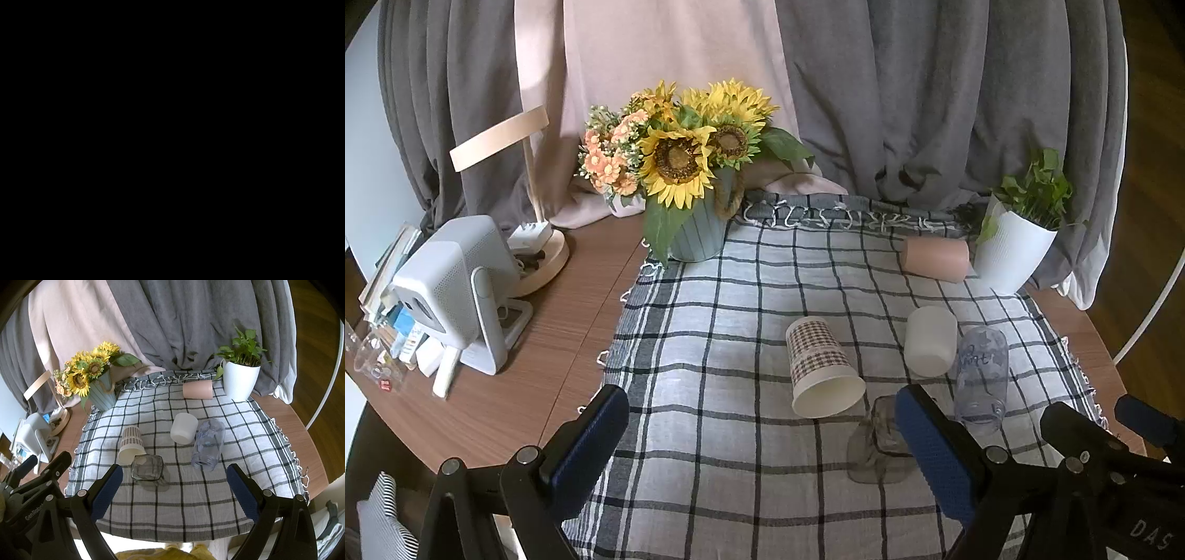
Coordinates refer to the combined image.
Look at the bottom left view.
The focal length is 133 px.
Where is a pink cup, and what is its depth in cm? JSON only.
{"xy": [198, 390], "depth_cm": 45.2}
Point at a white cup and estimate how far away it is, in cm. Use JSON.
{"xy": [184, 428], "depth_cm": 33.3}
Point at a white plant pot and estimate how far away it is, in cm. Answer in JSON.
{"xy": [239, 381], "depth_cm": 39.5}
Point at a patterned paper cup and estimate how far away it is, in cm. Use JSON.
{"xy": [132, 445], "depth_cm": 30.6}
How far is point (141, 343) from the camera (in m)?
0.515
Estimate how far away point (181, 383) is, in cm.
57.1
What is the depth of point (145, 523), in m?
0.239
